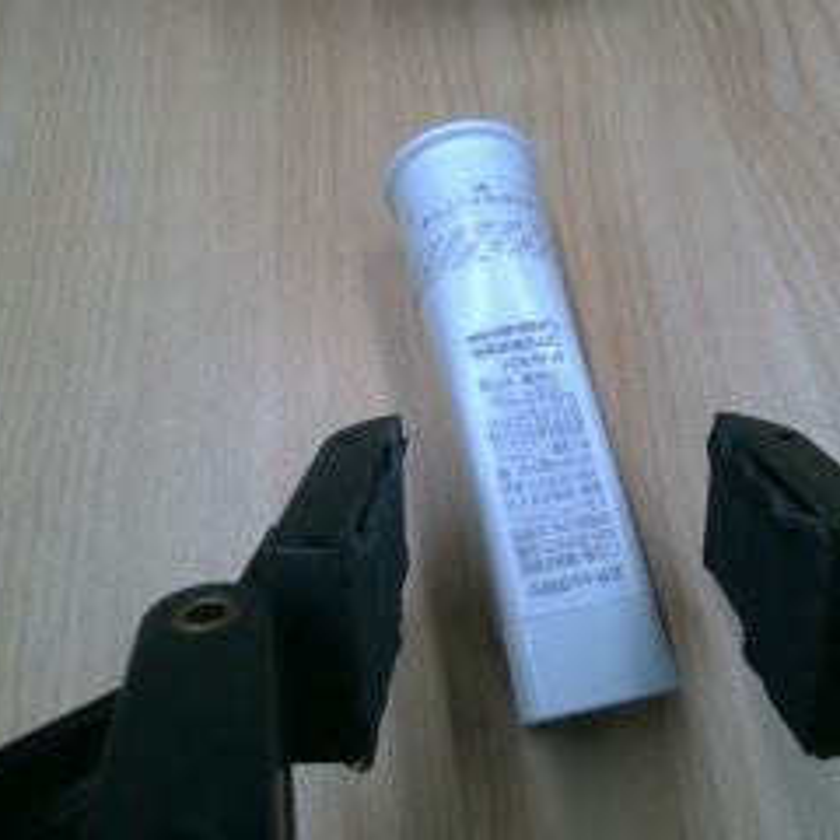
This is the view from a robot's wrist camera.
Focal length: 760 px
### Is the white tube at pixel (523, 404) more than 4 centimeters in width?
No

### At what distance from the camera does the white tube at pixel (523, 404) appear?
Around 4.1 inches

